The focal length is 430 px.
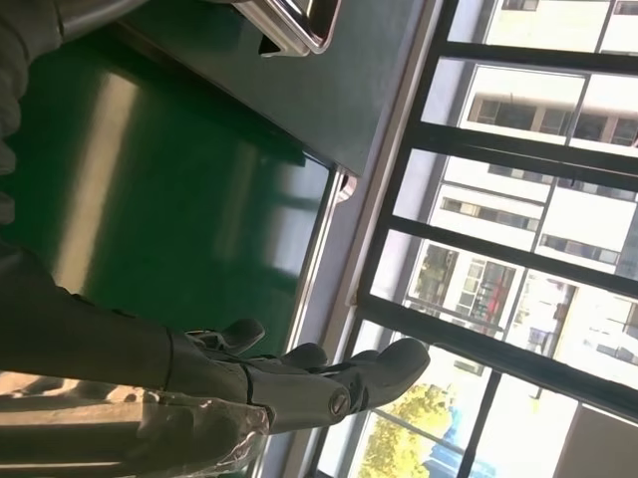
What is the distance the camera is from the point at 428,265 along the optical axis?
2698 millimetres

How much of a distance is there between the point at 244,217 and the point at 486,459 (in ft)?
7.880

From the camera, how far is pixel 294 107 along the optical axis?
47.7cm

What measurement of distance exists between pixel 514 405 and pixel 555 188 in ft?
4.011

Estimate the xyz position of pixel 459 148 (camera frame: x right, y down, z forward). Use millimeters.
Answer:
(841, -543, 2607)

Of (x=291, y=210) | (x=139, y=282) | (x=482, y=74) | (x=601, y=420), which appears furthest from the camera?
(x=482, y=74)

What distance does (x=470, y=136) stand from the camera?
2.589m

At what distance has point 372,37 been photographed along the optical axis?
1.956ft

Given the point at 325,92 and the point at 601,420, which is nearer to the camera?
the point at 325,92

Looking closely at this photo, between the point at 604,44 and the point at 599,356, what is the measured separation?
168.7 cm

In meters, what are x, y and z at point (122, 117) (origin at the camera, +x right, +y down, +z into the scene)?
(-0.157, -0.097, 0.337)

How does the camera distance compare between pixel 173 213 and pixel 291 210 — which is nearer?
pixel 173 213

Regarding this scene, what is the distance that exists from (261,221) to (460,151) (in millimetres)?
2317

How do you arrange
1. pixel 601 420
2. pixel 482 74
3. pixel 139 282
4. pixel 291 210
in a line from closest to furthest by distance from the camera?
pixel 139 282 → pixel 291 210 → pixel 601 420 → pixel 482 74

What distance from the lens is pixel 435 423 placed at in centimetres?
249.4

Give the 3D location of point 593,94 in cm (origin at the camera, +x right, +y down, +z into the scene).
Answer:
(153.7, -81.3, 243.0)

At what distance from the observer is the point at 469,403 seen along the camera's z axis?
7.949 feet

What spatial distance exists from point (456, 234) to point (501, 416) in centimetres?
104.5

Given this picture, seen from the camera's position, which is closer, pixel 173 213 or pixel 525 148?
pixel 173 213

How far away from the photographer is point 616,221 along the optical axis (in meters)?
2.283

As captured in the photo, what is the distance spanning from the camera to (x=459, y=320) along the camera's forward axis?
2.560 metres

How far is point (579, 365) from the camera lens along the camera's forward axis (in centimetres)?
223.3

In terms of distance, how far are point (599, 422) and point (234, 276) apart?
2162mm
